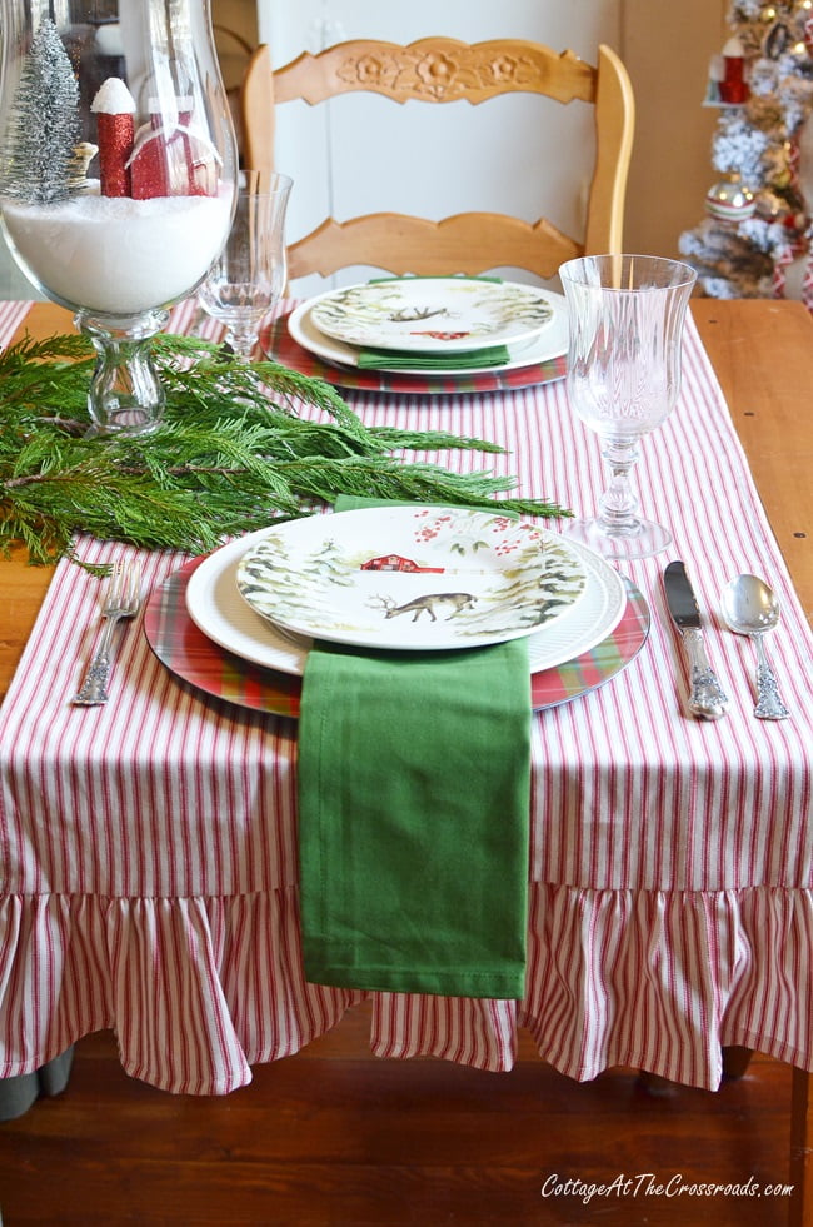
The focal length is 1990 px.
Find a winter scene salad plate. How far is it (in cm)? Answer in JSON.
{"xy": [412, 578], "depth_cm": 127.2}
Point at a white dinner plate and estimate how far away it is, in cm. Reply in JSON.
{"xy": [292, 652], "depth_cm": 119.8}
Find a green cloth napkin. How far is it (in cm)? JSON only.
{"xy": [414, 819], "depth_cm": 115.2}
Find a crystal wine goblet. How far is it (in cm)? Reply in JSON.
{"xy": [624, 378], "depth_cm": 136.8}
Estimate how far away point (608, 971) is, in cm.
121.6
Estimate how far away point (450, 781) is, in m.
1.14
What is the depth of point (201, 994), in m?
1.22
